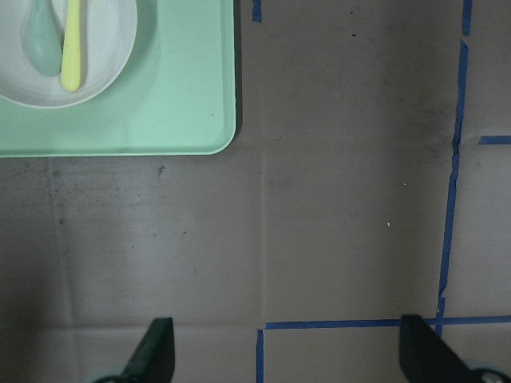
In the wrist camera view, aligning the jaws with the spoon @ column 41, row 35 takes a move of 24.8 cm left and 20.2 cm up.
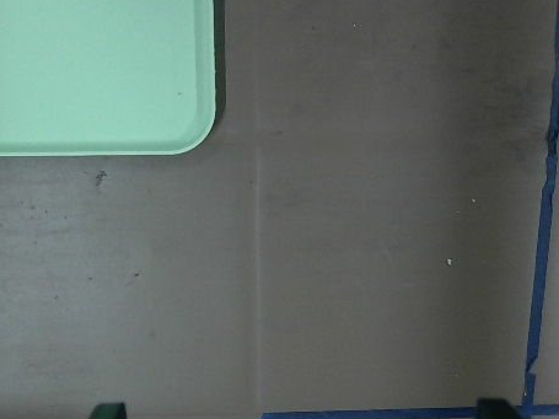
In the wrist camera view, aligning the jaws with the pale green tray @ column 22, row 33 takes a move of 18.2 cm left and 15.8 cm up.
